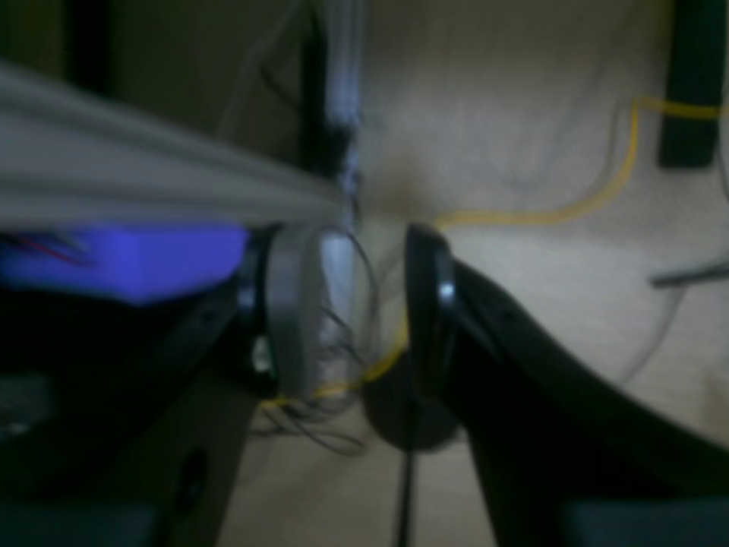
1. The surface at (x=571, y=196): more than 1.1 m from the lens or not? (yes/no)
No
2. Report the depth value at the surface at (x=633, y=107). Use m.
~0.512 m
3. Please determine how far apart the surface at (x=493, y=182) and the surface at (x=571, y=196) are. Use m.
~0.100 m
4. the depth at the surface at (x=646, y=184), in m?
~0.524 m
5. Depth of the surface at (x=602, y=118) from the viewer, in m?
~0.519 m
